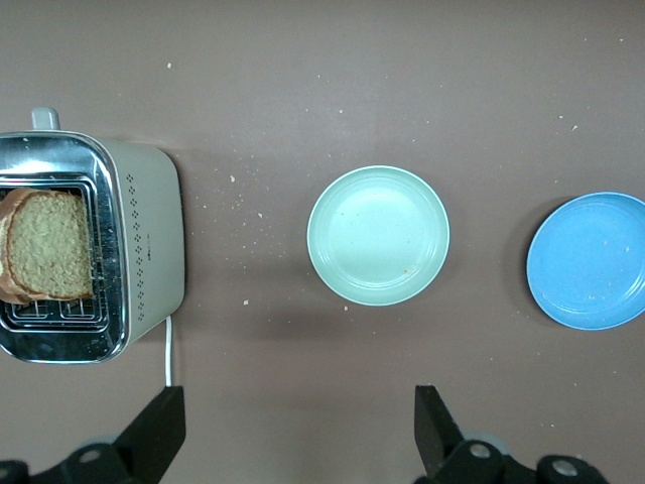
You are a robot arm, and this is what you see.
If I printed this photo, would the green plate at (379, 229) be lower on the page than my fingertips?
No.
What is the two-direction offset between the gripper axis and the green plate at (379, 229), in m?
0.087 m right, then 0.052 m up.
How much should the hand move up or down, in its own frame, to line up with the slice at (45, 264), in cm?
2.7 cm up.
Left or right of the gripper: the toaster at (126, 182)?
Left.
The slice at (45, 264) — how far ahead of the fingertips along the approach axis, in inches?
~8.2 in.
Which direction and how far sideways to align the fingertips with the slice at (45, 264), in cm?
25.7 cm left.
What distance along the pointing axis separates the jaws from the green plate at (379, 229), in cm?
~40.4 cm.
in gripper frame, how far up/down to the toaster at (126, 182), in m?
0.109 m up.
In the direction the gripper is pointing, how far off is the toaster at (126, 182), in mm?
~258 mm.
